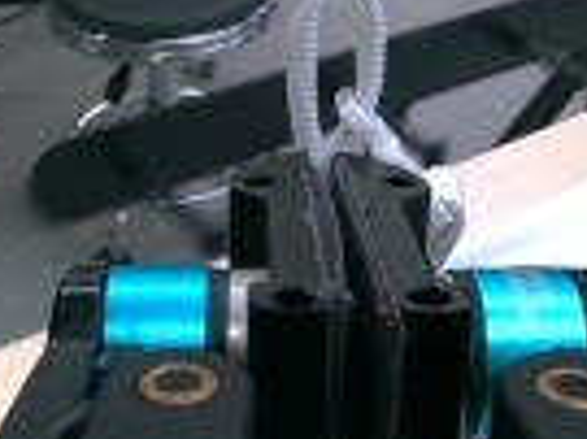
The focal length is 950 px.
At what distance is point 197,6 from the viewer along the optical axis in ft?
3.919

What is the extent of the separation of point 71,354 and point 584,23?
0.267 m

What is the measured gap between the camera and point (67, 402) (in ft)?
0.251

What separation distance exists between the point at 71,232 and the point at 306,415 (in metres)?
1.475

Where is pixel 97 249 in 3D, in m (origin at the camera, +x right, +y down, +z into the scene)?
(-0.309, 0.047, 1.467)

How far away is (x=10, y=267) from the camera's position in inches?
56.94

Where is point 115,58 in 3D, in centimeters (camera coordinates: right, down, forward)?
(-22.6, -20.3, 117.3)

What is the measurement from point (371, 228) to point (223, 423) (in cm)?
3.5

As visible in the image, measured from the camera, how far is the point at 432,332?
0.080 m

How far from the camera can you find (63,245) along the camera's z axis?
4.879ft

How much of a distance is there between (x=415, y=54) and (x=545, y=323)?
7.98 inches

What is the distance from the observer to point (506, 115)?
1.877 meters

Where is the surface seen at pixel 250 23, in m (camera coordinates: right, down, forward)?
(-0.058, -0.252, 1.210)

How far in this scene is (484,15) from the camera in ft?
0.938

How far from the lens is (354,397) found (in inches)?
3.46

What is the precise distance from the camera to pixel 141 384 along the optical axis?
7.1 centimetres
